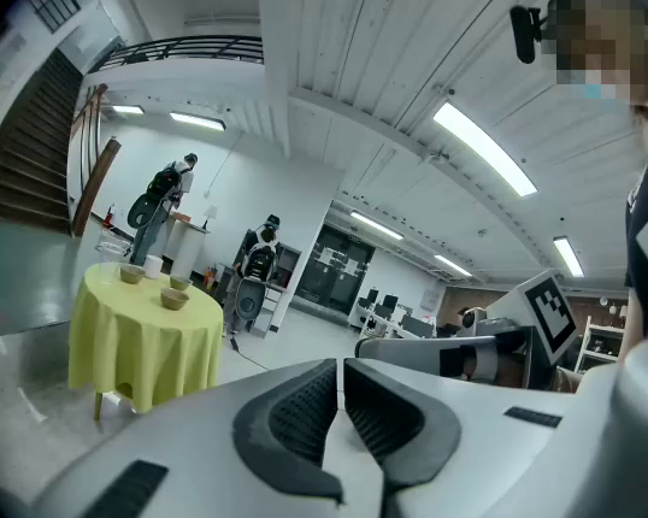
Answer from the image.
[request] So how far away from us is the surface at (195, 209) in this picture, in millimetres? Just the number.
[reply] 2532
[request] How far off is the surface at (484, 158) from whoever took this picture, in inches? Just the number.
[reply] 42.5
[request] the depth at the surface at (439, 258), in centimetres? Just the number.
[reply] 364.9
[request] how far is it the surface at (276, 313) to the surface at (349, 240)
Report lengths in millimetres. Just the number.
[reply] 2637
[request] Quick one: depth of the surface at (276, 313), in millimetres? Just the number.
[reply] 2573
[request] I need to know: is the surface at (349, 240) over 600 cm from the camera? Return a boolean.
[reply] False
